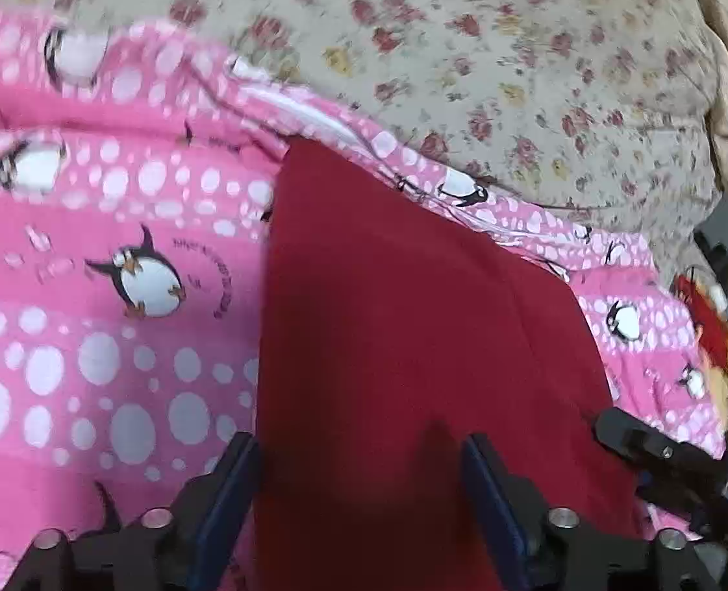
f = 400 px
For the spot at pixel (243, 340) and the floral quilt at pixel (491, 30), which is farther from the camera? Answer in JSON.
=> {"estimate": "floral quilt at pixel (491, 30)"}
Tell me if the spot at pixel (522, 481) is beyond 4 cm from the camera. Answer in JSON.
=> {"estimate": true}
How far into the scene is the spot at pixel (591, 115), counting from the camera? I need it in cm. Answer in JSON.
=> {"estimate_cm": 39.2}
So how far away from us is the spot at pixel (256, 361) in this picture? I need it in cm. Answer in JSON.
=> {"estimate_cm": 17.3}
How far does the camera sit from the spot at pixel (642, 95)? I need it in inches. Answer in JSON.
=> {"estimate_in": 15.6}
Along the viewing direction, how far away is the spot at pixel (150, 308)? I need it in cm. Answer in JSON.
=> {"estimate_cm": 16.5}
